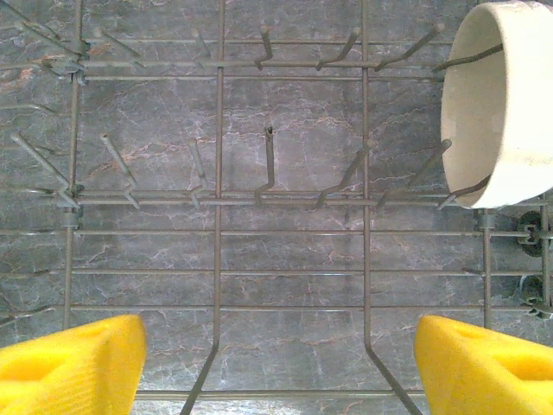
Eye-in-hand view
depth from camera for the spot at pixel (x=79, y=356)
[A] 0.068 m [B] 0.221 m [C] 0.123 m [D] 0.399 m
[A] 0.068 m
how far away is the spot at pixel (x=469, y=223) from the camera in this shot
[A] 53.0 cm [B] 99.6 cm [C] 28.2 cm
[C] 28.2 cm
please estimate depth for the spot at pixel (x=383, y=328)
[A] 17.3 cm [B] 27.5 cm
[B] 27.5 cm
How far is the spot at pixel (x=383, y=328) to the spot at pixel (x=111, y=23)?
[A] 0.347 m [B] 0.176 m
[A] 0.347 m
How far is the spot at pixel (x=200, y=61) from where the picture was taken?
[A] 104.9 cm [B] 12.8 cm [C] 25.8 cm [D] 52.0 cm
[C] 25.8 cm
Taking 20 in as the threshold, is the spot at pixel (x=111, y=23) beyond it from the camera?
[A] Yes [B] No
[B] No
